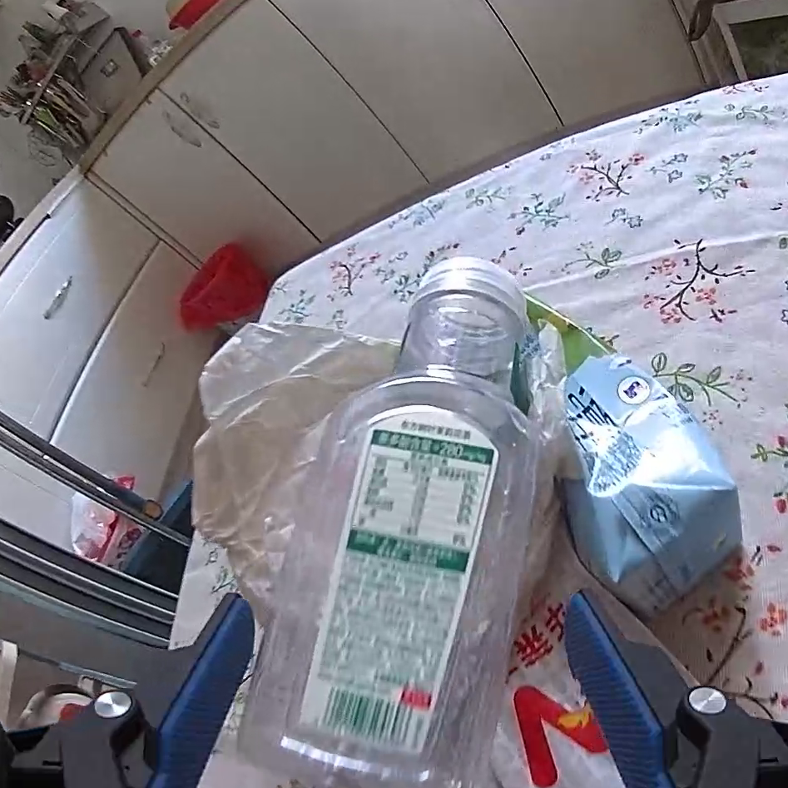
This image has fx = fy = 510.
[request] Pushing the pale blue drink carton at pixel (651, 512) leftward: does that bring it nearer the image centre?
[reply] Yes
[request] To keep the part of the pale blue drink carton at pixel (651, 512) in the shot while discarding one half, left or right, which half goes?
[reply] Left
